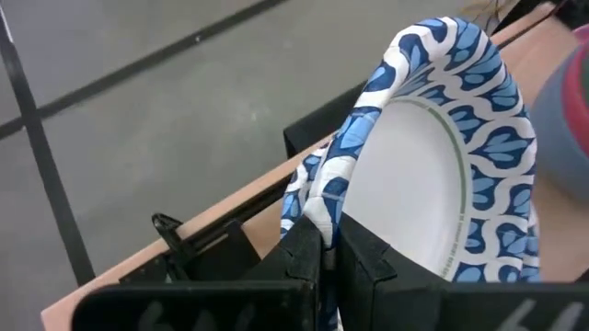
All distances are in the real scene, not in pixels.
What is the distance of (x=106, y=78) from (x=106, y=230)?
76.0 cm

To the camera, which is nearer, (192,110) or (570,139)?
(570,139)

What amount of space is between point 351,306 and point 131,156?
1.489m

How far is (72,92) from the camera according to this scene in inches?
57.61

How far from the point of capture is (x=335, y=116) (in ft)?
2.728

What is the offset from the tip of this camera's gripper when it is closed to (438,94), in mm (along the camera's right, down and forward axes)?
(64, -58, 46)

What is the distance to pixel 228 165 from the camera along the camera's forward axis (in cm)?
131.2

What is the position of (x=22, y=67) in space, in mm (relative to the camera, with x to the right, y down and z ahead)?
(-1413, -520, 1520)

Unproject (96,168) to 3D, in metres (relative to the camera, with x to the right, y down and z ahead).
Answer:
(-0.909, 0.001, 1.337)

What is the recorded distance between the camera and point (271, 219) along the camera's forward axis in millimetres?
393

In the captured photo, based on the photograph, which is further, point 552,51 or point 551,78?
point 552,51

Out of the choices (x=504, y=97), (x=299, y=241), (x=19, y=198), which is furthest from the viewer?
(x=19, y=198)

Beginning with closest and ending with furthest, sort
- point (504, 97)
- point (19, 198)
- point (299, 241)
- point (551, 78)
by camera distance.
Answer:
point (299, 241), point (504, 97), point (551, 78), point (19, 198)

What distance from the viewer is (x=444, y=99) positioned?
0.159 m

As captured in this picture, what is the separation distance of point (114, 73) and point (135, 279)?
1454mm

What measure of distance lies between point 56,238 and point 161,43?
1032mm

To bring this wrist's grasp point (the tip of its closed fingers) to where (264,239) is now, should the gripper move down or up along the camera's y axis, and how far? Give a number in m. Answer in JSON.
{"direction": "down", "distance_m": 0.073}

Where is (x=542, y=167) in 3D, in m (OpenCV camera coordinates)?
(0.219, -0.001, 0.264)

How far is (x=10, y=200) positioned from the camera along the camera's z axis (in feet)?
4.306

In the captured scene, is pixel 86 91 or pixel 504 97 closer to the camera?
pixel 504 97

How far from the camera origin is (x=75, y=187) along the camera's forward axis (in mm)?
1316

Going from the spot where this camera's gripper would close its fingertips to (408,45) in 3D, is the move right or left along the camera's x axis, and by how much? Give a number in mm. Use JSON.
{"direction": "right", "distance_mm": 30}

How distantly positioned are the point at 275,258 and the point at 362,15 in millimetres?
1708

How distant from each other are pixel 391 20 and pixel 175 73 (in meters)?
1.123

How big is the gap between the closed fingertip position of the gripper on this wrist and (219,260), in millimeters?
321

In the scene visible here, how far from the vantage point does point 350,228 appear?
0.085 m

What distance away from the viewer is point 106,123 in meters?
1.402
